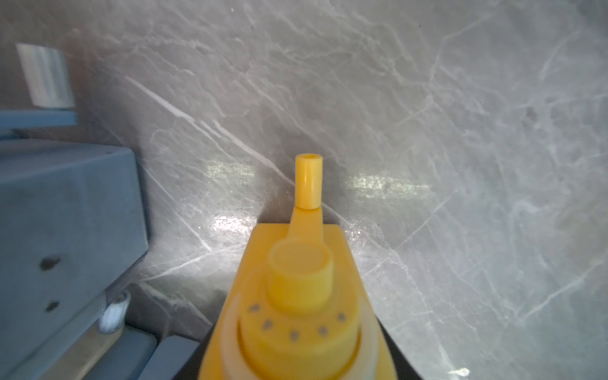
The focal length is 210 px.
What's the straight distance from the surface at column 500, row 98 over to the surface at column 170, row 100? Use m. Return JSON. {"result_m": 0.147}
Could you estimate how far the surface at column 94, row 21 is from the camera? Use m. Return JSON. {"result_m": 0.088}
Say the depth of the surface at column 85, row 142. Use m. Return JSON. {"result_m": 0.104}
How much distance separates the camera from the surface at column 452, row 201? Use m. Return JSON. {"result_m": 0.109}
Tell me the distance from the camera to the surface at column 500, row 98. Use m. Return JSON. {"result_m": 0.094}
